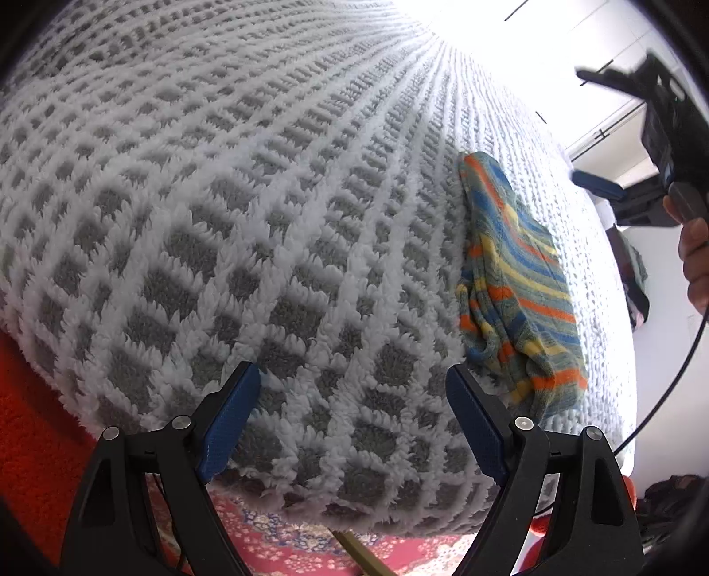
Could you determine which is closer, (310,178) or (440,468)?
(440,468)

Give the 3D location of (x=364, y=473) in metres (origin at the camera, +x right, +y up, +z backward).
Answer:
(0.006, -0.082, -0.105)

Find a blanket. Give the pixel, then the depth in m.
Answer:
(248, 212), 0.124 m

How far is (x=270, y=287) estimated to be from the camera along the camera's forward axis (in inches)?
4.61

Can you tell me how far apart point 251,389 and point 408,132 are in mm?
279

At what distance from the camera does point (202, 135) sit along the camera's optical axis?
13.3cm

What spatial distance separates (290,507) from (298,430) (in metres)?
0.040

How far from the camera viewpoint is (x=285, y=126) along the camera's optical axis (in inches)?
6.73

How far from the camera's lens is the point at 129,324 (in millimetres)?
86

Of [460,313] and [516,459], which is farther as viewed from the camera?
[460,313]

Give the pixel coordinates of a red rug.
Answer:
(283,542)

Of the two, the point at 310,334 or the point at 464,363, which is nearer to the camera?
the point at 310,334

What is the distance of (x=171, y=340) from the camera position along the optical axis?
9.2cm

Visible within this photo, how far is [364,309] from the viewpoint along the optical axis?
136 mm

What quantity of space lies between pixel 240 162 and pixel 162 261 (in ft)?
0.246

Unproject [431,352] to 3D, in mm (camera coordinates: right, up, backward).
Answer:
(45, -33, -146)

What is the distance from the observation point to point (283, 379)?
107mm

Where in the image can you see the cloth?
[518,283]

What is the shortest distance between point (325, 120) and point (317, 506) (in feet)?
0.848

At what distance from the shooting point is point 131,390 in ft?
0.260
